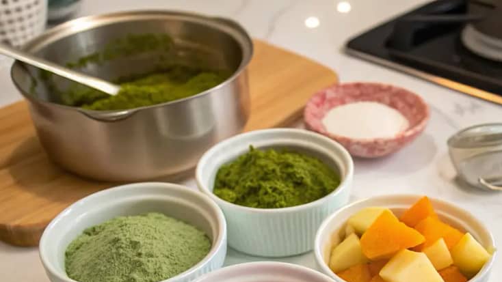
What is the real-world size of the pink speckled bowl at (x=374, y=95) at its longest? 0.082m.
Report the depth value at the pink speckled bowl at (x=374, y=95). 0.699m.
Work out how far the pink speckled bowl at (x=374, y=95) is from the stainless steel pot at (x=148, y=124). 0.171m.
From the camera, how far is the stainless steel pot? 0.595m.
